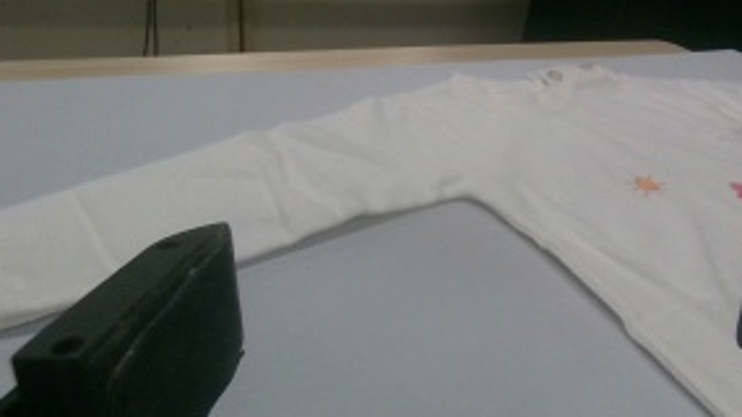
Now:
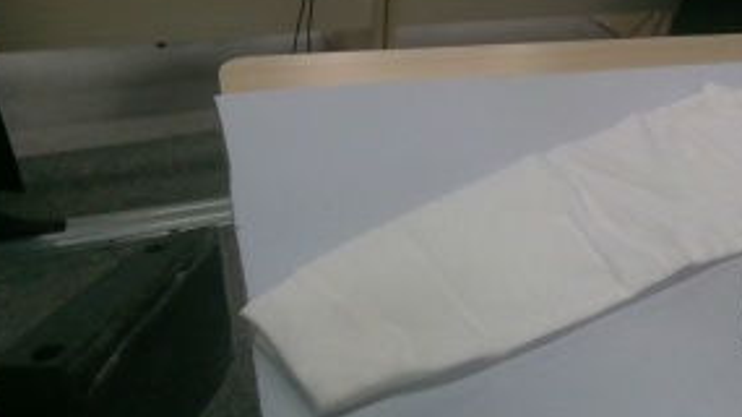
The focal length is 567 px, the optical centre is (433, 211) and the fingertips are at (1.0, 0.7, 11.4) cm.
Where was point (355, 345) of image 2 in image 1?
out of view
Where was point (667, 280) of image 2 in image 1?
[340, 227]
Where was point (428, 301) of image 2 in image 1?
[66, 253]
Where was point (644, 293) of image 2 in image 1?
[313, 238]
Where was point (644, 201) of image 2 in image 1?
[348, 166]
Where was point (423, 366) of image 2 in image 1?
[22, 307]
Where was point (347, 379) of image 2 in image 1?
out of view
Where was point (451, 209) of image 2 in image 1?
[137, 177]
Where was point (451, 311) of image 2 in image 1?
[89, 261]
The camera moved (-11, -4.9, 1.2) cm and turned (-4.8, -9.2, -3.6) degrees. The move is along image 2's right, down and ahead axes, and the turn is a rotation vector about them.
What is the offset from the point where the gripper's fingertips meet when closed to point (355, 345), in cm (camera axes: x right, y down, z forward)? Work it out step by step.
Same point in image 1: out of view, so can't triangulate
Depth ≈ 22.0 cm
Right of the camera = (x - centre x) * depth / focal length = (355 - 433) * 22.0 / 567 = -3.0 cm
Down from the camera = (y - centre y) * depth / focal length = (345 - 211) * 22.0 / 567 = 5.2 cm
From the fingertips = (right, down, depth) - fingertips = (-3.0, 5.2, 22.0) - (1.0, 0.7, 11.4) = (-4.0, 4.5, 10.6) cm
Would the fingertips close on that exact spot? no
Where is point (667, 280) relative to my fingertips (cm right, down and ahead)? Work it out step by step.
Same point in image 1: (340, 227)
Lens distortion: small
Corrected for the turn = (340, 227) rotated by (4.8, 9.2, 3.6) degrees = (432, 177)
Parallax in x = 432 - 667 = -235 px
Pixels from centre = 432 - 433 = -1 px
Depth = (focal length * move right - pixels from centre * move ahead) / parallax = (567 * (-11) - (-1) * 1.2) / (-235) = (-6237 - (-1.2)) / (-235) = -6235.8 / (-235) = 26.5 cm
Right of the camera = (x - centre x) * depth / focal length = (667 - 433) * 26.5 / 567 = 10.9 cm
Down from the camera = (y - centre y) * depth / focal length = (280 - 211) * 26.5 / 567 = 3.2 cm
From the fingertips = (right, down, depth) - fingertips = (10.9, 3.2, 26.5) - (1.0, 0.7, 11.4) = (9.9, 2.5, 15.1) cm
Would the fingertips close on that exact spot? no
